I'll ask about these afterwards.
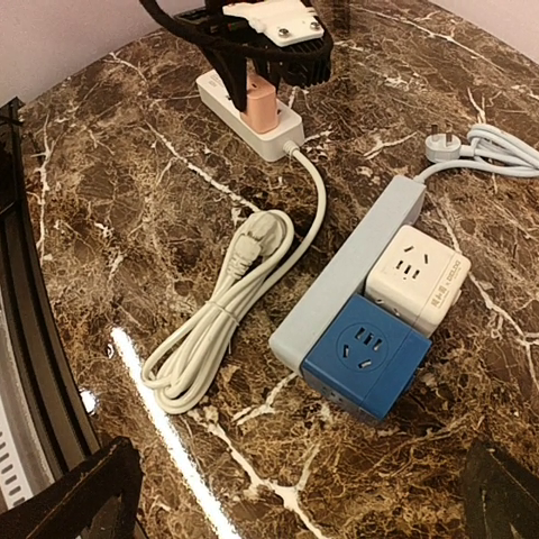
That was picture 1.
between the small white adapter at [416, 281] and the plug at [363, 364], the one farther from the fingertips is the small white adapter.
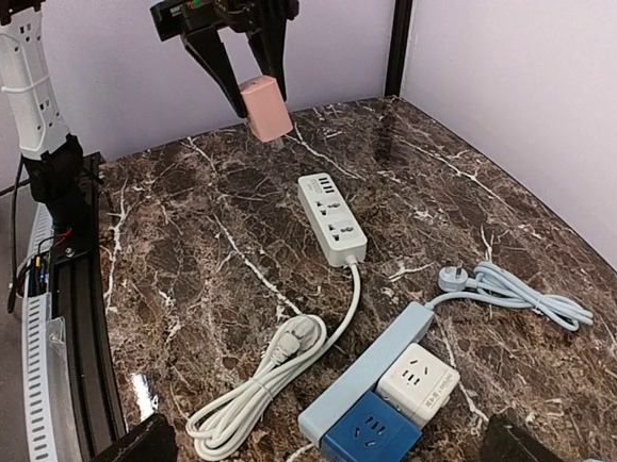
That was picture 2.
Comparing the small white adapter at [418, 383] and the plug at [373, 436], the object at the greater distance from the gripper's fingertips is the small white adapter.
